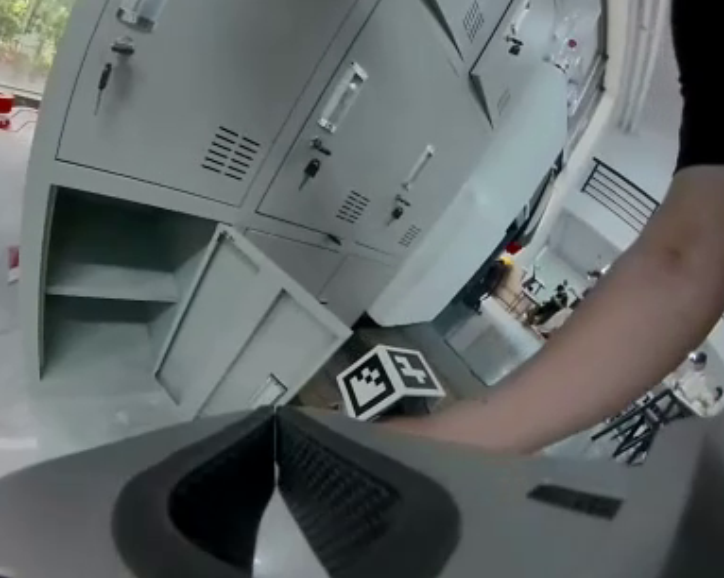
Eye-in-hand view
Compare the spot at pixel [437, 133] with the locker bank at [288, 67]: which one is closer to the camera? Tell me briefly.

It looks like the locker bank at [288, 67] is nearer.

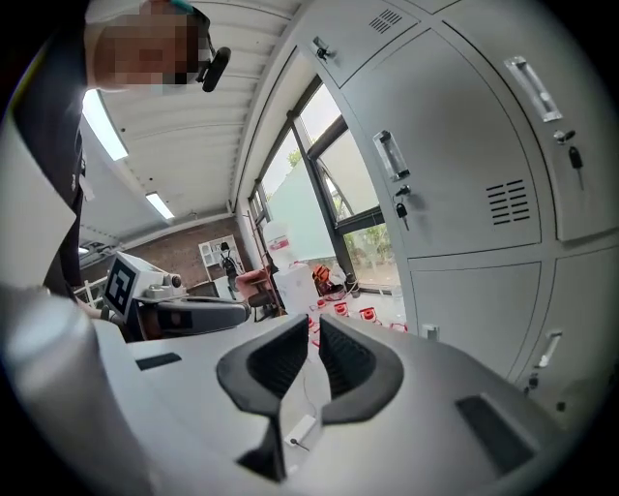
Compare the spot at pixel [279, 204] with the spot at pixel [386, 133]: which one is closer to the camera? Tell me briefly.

It looks like the spot at pixel [386, 133] is nearer.

